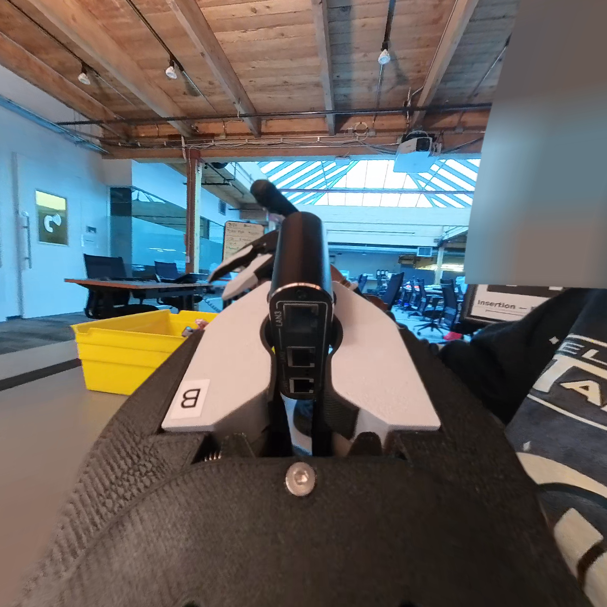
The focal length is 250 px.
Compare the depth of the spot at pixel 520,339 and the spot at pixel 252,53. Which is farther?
spot at pixel 252,53
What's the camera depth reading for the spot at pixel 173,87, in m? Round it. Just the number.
3.6
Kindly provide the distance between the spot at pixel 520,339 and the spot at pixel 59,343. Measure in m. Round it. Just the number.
0.9
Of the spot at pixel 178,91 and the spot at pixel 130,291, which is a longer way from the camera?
spot at pixel 178,91
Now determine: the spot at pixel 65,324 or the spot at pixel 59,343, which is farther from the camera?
spot at pixel 65,324
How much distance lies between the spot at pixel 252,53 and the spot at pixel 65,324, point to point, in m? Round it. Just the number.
4.3
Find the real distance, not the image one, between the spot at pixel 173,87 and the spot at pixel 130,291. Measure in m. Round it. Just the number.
3.2
